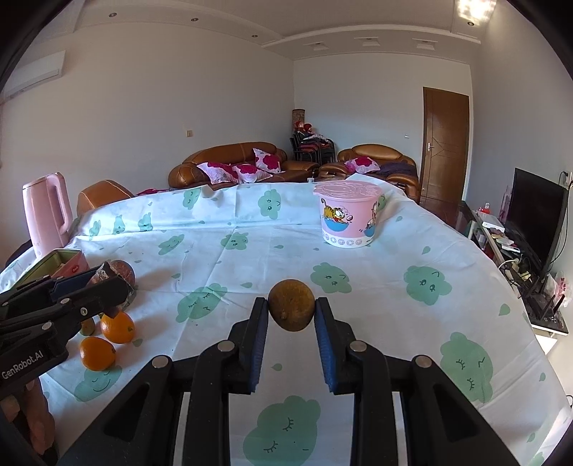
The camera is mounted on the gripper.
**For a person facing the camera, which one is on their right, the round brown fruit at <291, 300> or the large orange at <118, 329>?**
The large orange

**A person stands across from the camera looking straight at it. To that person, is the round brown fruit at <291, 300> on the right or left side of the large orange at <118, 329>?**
Left

